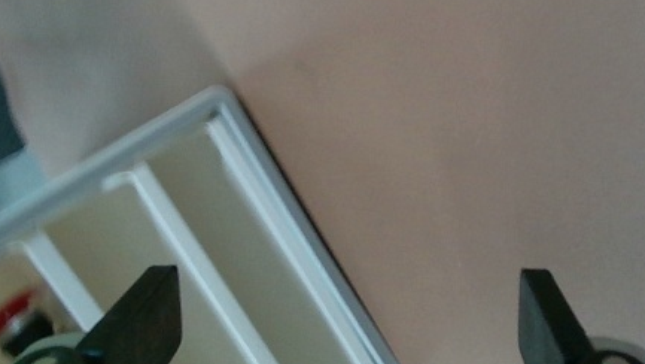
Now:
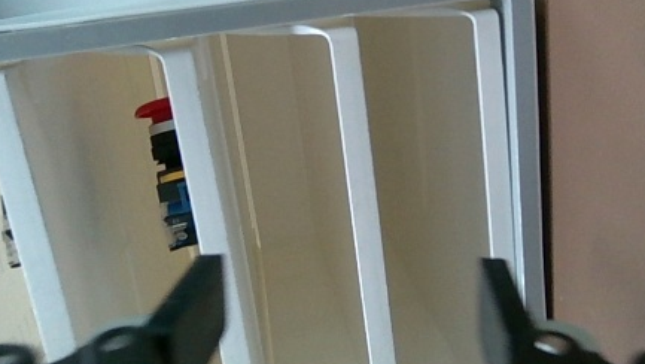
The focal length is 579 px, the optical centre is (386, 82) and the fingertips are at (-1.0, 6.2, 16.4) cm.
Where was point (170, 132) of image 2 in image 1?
[29, 319]
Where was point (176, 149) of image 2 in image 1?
[49, 317]
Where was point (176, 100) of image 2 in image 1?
[49, 269]
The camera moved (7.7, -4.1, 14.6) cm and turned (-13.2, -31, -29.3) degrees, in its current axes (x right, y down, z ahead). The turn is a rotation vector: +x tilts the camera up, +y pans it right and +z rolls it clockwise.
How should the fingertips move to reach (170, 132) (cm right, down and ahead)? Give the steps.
In image 1: (29, 319)
Lens distortion: small
Without the rotation = (29, 319) rotated by (13.2, 31, 29.3) degrees = (351, 59)
Parallax in x = 351 - 170 = 181 px
Pixels from centre = 351 - 386 = -35 px
Depth = (focal length * move right - pixels from centre * move ahead) / parallax = (579 * 7.7 - (-35) * 14.6) / 181 = (4458.3 - (-511)) / 181 = 4969.3 / 181 = 27.5 cm
Right of the camera = (x - centre x) * depth / focal length = (170 - 386) * 27.5 / 579 = -10.3 cm
Down from the camera = (y - centre y) * depth / focal length = (132 - 82) * 27.5 / 579 = 2.4 cm
Offset = (right, down, depth) - fingertips = (-10.3, 2.4, 27.5) - (-1.0, 6.2, 16.4) = (-9.3, -3.8, 11.1) cm
Would the fingertips close on that exact spot? no
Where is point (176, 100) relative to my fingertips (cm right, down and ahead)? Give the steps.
In image 1: (49, 269)
Lens distortion: small
Without the rotation = (49, 269) rotated by (13.2, 31, 29.3) degrees = (379, 31)
Parallax in x = 379 - 176 = 203 px
Pixels from centre = 379 - 386 = -7 px
Depth = (focal length * move right - pixels from centre * move ahead) / parallax = (579 * 7.7 - (-7) * 14.6) / 203 = (4458.3 - (-102.2)) / 203 = 4560.5 / 203 = 22.5 cm
Right of the camera = (x - centre x) * depth / focal length = (176 - 386) * 22.5 / 579 = -8.2 cm
Down from the camera = (y - centre y) * depth / focal length = (100 - 82) * 22.5 / 579 = 0.7 cm
Offset = (right, down, depth) - fingertips = (-8.2, 0.7, 22.5) - (-1.0, 6.2, 16.4) = (-7.2, -5.5, 6.1) cm
Would the fingertips close on that exact spot? no
